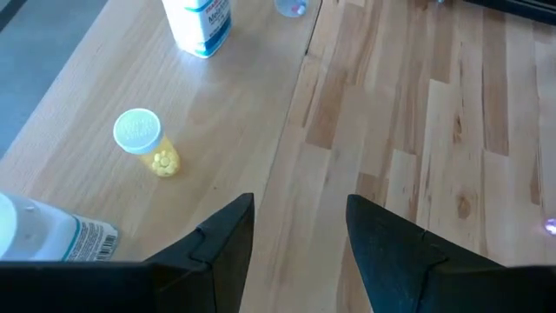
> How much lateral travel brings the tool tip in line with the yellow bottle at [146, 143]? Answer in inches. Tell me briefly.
3.4 inches left to line up with the yellow bottle at [146, 143].
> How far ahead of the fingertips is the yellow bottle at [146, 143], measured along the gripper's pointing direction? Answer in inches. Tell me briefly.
Roughly 2.2 inches ahead of the tips.
